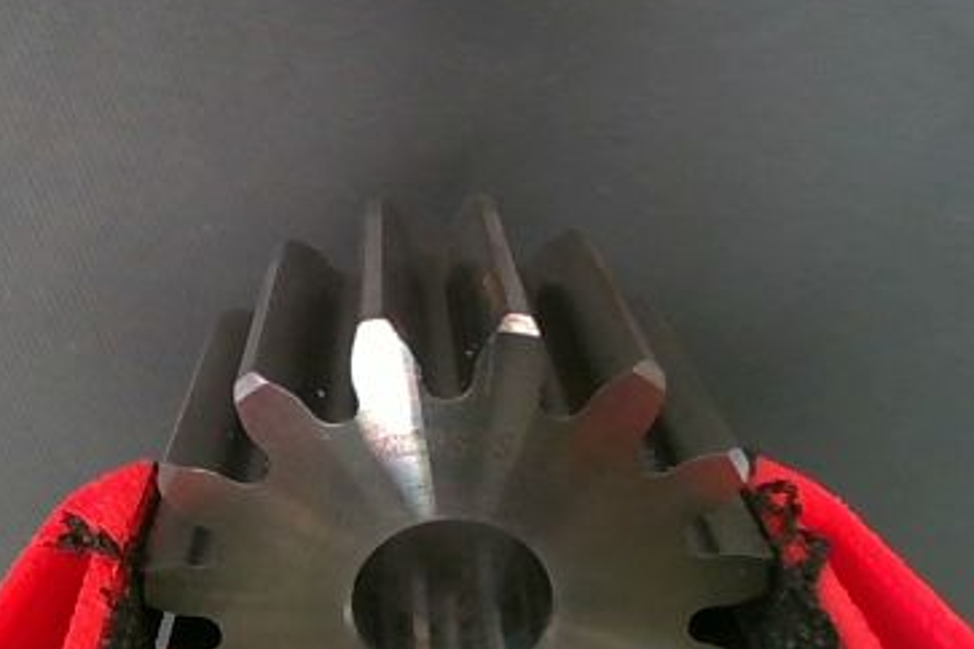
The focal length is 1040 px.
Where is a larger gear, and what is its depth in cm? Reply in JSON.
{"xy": [449, 548], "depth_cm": 8.6}
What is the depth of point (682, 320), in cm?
16.3
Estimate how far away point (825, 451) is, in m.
0.174
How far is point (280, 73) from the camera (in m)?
0.146
